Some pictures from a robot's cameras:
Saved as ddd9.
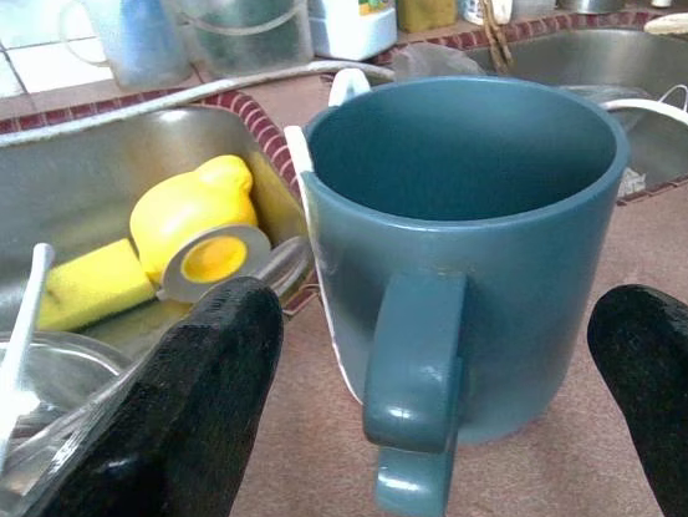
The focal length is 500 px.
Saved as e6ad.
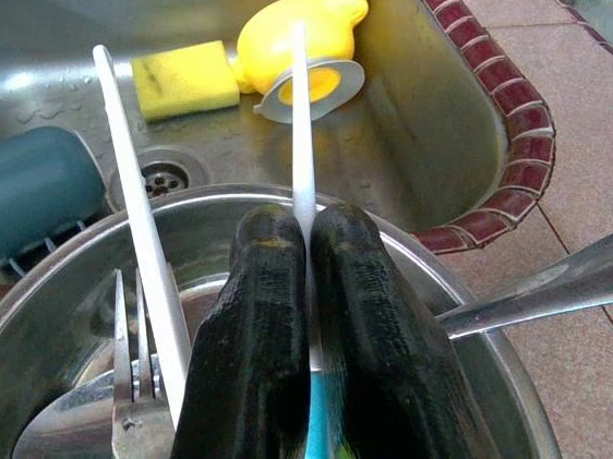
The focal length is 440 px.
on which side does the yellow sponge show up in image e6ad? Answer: Left.
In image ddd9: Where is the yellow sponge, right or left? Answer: Left.
